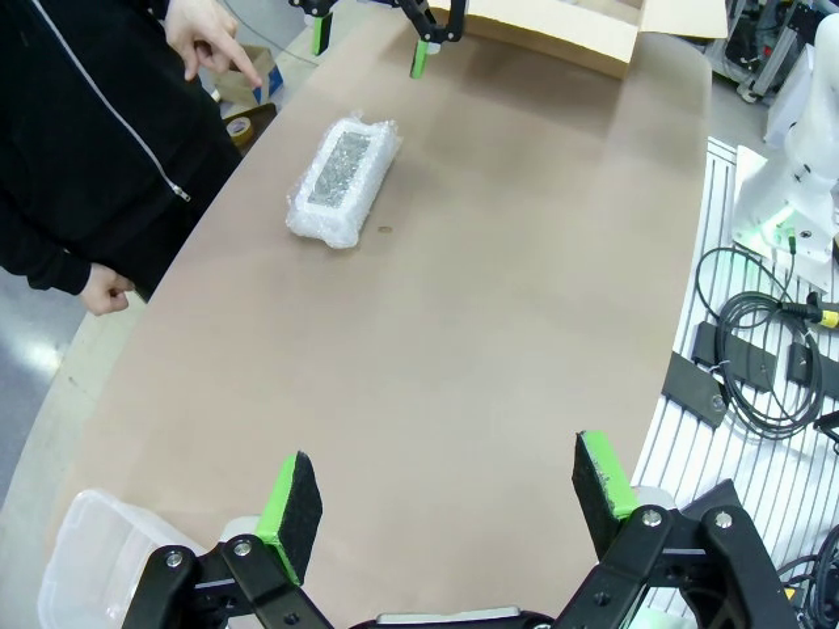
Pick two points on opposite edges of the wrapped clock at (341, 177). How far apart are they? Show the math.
Real span ≈ 8.7 cm
Endpoints: (311, 164), (378, 193)
Span in the image = √((378 − 311)² + (193 − 164)²) = 73 px
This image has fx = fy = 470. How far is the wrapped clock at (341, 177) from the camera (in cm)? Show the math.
Depth = focal length × real span ÷ span in the image = 470 × 8.7 ÷ 73 = 56.0 cm
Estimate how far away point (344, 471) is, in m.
0.455
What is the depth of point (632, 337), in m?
0.483
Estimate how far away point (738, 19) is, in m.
1.441
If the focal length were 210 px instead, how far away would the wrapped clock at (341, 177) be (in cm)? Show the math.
Depth = focal length × real span ÷ span in the image = 210 × 8.7 ÷ 73 = 25.0 cm
